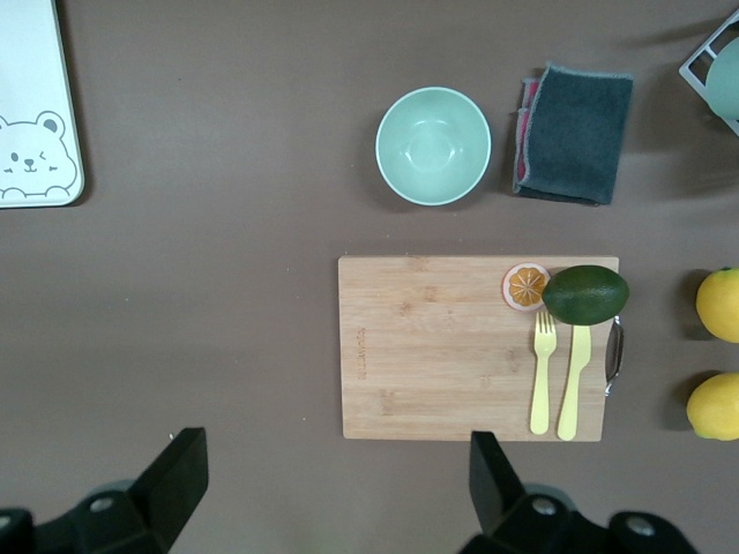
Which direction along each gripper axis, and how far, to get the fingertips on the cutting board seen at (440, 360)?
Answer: Move 3.9 inches to the right, 3.4 inches down and 15.0 inches forward.
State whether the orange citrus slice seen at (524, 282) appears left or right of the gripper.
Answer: Right!
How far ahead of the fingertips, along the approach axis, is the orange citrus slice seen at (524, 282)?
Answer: I'd say 14.2 inches.
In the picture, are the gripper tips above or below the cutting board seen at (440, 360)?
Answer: The gripper tips appear below the cutting board seen at (440, 360) in the picture.
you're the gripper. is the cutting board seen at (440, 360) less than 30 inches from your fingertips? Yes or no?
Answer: yes
